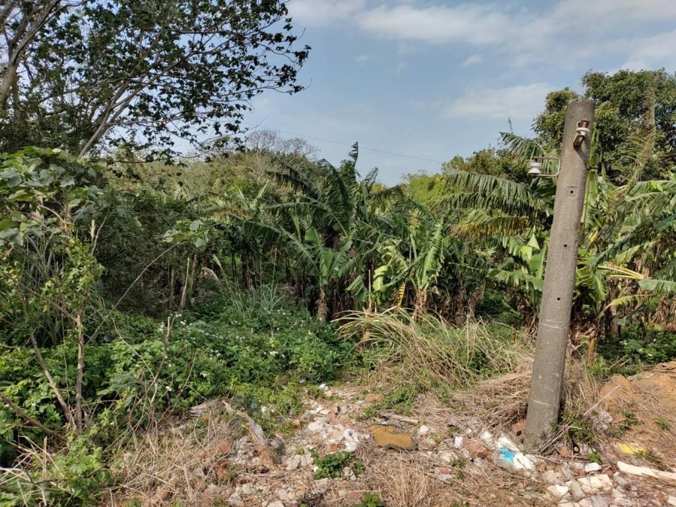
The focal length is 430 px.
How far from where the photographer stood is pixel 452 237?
23.9 ft

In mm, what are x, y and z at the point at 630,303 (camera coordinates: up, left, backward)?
(-841, -4928, -7250)

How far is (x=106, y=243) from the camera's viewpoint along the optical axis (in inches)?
255

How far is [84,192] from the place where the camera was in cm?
381

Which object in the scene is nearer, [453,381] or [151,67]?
[453,381]

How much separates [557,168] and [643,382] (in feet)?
9.22

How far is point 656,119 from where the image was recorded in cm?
1416

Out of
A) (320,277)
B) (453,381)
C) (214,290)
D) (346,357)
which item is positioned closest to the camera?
(453,381)

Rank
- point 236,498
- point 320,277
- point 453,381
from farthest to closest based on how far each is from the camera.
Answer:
point 320,277, point 453,381, point 236,498

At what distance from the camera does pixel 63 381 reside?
383 centimetres

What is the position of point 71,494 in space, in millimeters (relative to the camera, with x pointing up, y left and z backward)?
(-1698, 1874, -3023)

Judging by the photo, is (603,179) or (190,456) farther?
(603,179)

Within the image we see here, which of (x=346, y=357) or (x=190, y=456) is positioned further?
(x=346, y=357)

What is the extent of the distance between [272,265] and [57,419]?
6.70 meters

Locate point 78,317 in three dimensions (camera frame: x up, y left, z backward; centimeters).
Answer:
(-53, 216, -357)

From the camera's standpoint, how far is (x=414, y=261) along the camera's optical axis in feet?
22.3

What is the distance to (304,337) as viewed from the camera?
6.33 metres

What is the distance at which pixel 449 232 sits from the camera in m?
7.45

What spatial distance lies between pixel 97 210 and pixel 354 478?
132 inches

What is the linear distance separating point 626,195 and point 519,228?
56.0 inches

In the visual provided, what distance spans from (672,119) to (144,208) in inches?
625

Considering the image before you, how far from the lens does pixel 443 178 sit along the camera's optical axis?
6.88 metres

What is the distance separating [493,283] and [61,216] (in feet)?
21.5
